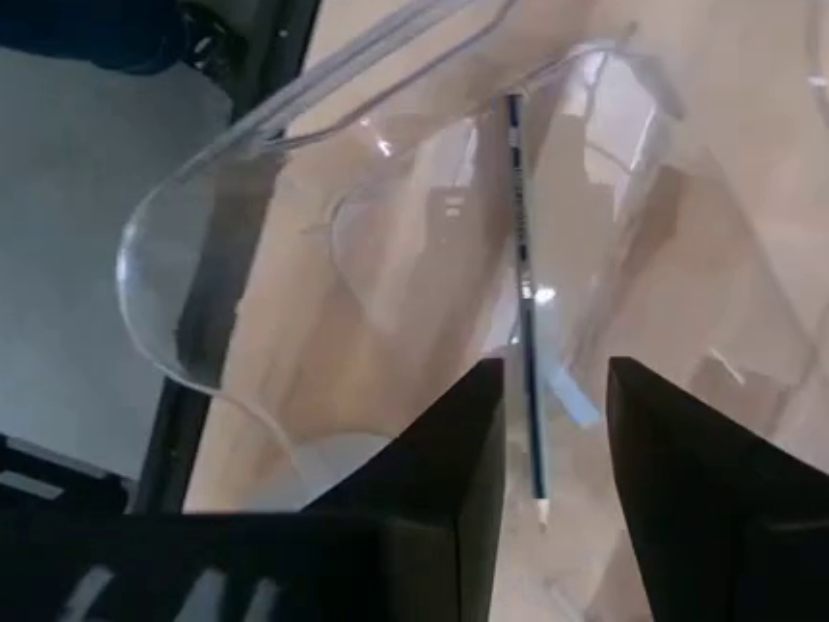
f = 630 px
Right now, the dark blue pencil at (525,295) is 141 mm from the gripper tips.
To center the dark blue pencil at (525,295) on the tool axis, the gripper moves 2 mm to the left and 40 mm down.
